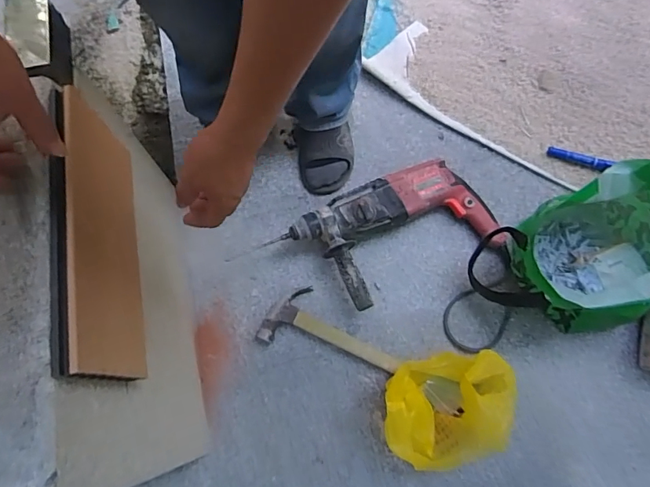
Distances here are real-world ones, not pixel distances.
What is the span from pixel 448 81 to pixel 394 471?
0.828 m

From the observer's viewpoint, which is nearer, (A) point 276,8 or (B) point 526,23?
(A) point 276,8

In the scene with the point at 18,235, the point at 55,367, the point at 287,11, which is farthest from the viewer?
the point at 18,235

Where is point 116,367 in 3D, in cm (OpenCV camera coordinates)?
(-20.7, 12.3, 45.2)

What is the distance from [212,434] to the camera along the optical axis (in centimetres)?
81.6

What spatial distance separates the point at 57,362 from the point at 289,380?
504 millimetres

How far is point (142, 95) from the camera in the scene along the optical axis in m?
1.128

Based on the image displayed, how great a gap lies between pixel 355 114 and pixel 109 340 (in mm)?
736

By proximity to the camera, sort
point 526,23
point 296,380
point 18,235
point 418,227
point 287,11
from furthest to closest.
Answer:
point 526,23 → point 418,227 → point 296,380 → point 18,235 → point 287,11

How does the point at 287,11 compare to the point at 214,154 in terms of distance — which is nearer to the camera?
the point at 287,11

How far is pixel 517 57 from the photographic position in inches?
41.25

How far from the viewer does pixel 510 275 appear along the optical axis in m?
0.909

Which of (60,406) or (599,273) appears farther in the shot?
(599,273)

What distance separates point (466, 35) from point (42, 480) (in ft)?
3.758

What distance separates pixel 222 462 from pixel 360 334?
1.092ft

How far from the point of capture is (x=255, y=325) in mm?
873

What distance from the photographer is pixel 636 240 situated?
2.915 ft

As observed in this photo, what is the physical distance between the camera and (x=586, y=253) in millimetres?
890

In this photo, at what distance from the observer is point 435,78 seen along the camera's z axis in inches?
41.15

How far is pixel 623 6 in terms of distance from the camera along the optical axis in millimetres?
1052

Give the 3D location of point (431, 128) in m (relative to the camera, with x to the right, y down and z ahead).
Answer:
(0.236, -0.254, 1.007)

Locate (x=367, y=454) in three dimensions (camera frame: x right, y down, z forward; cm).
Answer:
(7.4, 37.2, 80.2)

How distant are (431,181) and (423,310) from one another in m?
0.253
